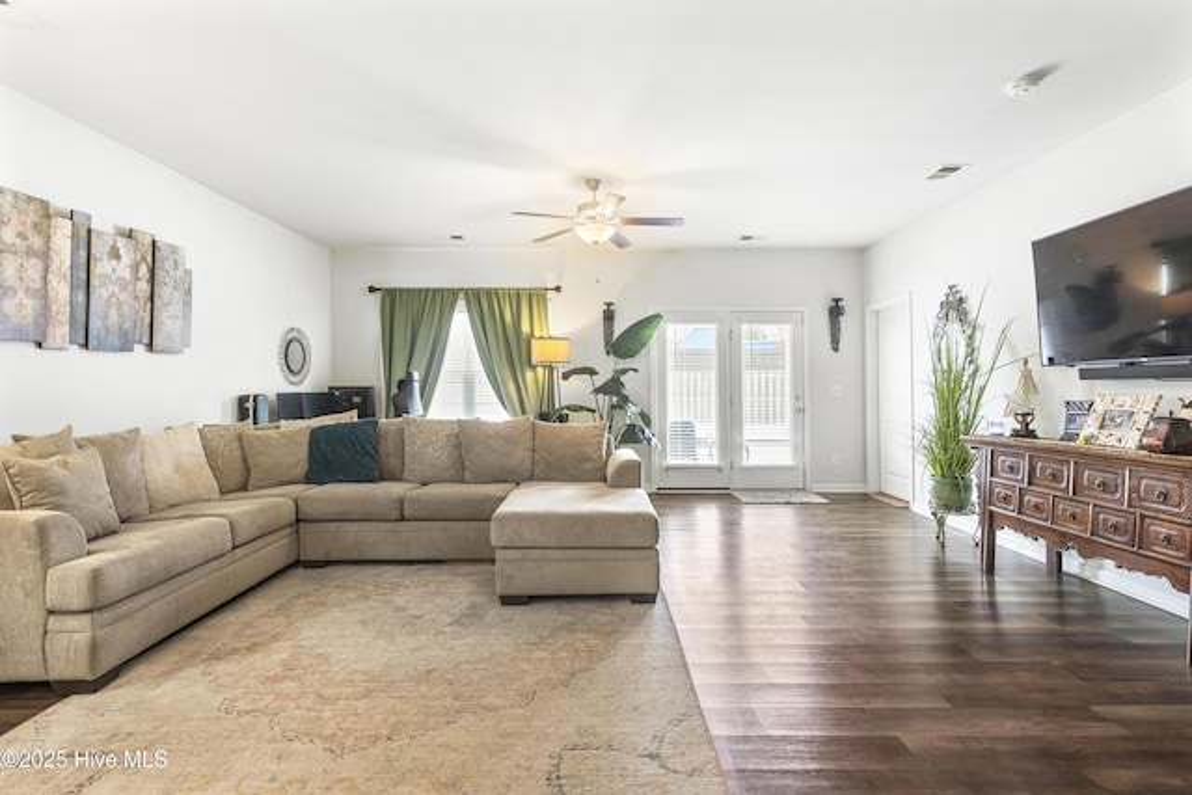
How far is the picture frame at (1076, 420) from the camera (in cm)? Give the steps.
Endpoints: (1074, 399), (1074, 441)
Actual span ≈ 25.6 cm
Apparent span = 441 - 399 = 42 px
Focal length ≈ 570 px
Depth = focal length * actual span / apparent span = 570 * 25.6 / 42 = 347.4 cm
